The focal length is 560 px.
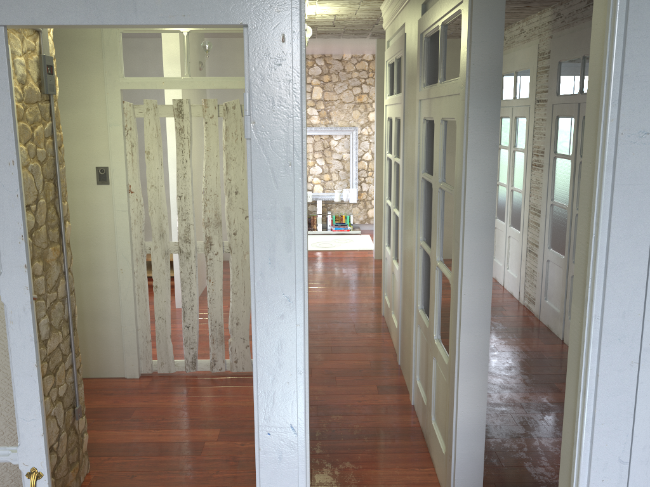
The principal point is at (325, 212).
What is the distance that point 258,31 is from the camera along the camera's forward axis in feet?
3.94

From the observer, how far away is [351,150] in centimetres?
960

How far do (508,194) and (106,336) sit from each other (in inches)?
176

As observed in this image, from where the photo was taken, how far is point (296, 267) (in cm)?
130

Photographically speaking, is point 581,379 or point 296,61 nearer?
point 296,61

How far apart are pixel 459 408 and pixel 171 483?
1.64 meters

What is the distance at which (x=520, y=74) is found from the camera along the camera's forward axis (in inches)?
238

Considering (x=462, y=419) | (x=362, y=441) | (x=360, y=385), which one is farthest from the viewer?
(x=360, y=385)

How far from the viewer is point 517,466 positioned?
10.6 ft

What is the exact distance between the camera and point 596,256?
4.31 feet

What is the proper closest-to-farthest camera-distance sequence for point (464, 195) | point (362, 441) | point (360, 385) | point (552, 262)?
1. point (464, 195)
2. point (362, 441)
3. point (360, 385)
4. point (552, 262)

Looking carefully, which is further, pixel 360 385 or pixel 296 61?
pixel 360 385

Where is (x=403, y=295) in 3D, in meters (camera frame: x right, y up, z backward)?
(0.60, -0.64, -4.32)

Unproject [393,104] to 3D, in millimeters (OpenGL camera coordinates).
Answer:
(588, 915, -4796)

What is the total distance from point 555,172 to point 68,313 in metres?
4.20

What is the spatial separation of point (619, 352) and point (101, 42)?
3.76 metres

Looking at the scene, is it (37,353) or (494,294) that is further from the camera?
(494,294)

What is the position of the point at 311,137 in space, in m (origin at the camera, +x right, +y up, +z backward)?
(-0.22, 1.27, -9.60)

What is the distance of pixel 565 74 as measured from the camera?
16.2 ft

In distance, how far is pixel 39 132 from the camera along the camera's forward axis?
2.64 m

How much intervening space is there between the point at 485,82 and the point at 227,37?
18.1 feet

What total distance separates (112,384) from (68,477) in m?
1.34

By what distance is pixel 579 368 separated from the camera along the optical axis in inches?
54.8
